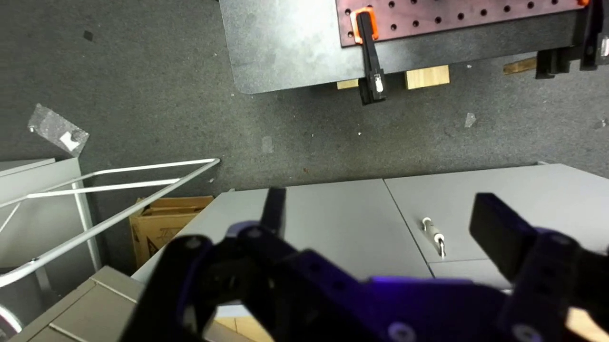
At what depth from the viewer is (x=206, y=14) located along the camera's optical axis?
151.0cm

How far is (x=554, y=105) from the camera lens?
1.372 metres

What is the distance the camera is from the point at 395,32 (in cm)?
43.0

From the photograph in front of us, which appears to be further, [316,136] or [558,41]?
[316,136]

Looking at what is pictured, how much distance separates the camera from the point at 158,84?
1.595 metres

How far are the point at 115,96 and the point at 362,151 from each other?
1171mm

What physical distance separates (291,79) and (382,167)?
1105mm

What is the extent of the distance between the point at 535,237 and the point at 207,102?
158.8 centimetres

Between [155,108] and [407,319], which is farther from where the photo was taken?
[155,108]

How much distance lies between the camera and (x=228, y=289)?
0.377 ft

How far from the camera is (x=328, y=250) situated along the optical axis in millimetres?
818

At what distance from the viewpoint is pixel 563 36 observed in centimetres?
42.1

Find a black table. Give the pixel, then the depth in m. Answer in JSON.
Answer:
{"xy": [290, 52], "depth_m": 0.459}

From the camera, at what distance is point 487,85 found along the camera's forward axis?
4.539 ft

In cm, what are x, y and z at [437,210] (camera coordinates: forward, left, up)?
(97.5, -36.7, -10.6)

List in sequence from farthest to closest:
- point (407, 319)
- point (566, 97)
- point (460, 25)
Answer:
point (566, 97)
point (460, 25)
point (407, 319)

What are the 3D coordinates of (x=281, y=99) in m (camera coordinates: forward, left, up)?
(1.523, 0.107, 0.319)

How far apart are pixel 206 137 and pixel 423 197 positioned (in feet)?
3.293
